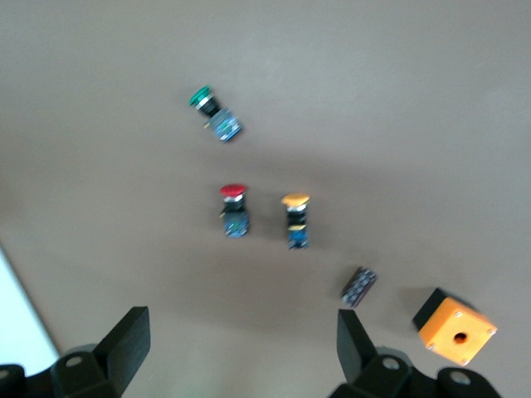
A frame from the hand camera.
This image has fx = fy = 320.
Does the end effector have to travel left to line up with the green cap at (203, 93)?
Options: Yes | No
Yes
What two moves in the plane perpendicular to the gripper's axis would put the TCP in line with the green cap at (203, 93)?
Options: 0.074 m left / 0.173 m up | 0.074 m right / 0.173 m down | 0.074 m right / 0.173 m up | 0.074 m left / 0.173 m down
0.074 m left / 0.173 m up
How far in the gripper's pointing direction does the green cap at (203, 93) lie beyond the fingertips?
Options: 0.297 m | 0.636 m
0.297 m
